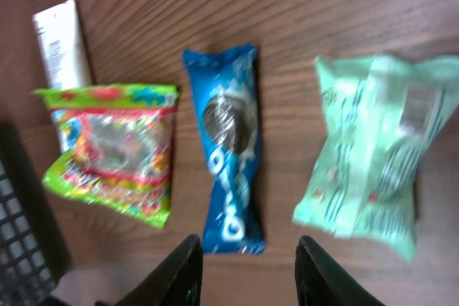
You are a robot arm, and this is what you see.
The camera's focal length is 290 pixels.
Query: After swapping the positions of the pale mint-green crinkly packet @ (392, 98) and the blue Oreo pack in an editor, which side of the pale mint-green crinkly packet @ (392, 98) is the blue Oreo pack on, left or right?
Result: right
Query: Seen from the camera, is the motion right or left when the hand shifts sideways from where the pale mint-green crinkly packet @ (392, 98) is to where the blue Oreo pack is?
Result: left
